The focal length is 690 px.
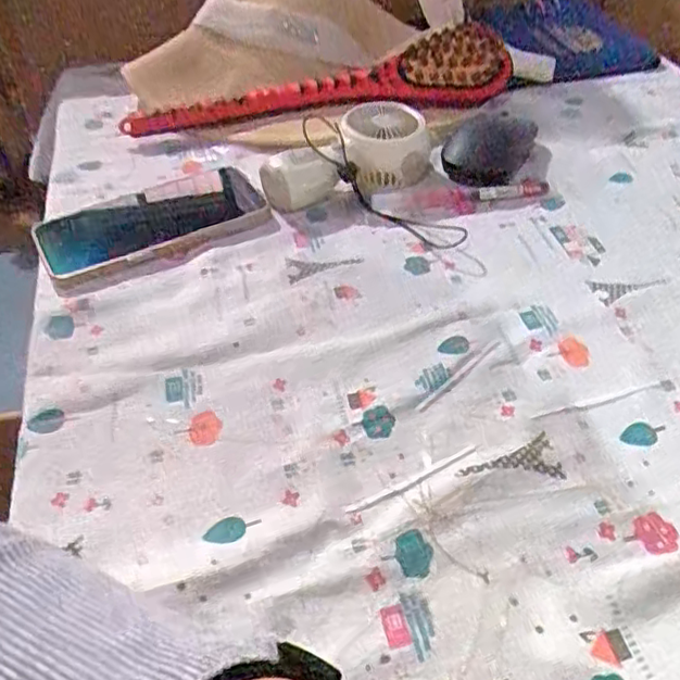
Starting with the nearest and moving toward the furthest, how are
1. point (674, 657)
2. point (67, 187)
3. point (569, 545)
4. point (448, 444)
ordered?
point (674, 657) < point (569, 545) < point (448, 444) < point (67, 187)

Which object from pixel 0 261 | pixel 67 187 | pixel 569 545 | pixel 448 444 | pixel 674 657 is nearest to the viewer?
pixel 674 657

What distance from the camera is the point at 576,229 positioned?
48.2 centimetres

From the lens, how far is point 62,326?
1.379 feet

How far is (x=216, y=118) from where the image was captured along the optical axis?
0.58m

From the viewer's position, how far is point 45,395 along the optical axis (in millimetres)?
382

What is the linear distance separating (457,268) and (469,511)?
0.599 feet

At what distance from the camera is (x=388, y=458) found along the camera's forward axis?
340 millimetres

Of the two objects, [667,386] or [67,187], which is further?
[67,187]

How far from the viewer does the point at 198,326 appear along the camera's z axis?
41.5 cm

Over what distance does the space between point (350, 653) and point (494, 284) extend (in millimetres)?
249

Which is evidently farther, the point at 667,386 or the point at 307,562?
the point at 667,386

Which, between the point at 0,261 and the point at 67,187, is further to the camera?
the point at 67,187

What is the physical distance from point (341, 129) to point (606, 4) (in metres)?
0.41

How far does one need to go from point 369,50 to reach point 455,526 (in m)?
0.65

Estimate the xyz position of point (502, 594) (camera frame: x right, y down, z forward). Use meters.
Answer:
(0.068, 0.106, 0.289)

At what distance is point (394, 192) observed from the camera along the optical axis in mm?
507

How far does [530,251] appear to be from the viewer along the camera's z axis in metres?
0.46

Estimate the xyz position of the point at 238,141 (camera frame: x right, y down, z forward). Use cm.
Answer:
(-8.8, -17.1, 59.7)

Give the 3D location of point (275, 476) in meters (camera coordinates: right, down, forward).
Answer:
(-0.031, 0.066, 0.334)

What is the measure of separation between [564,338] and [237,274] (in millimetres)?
210

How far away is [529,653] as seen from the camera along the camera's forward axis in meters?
0.27

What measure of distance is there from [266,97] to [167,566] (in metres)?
0.41
